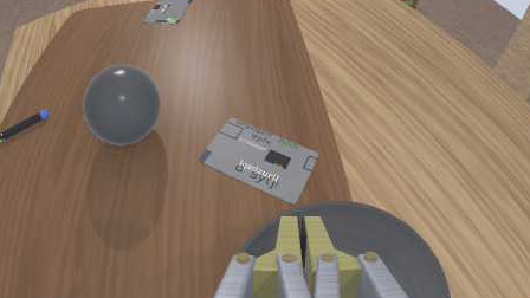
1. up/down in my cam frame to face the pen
Up
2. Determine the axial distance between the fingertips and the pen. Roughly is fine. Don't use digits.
Ten centimetres
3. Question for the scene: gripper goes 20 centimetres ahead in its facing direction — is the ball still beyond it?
Nope
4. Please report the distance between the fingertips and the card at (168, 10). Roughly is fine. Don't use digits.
Thirty-eight centimetres
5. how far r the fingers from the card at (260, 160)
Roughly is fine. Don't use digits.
Twelve centimetres
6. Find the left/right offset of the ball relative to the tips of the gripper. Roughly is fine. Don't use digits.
Left: twelve centimetres
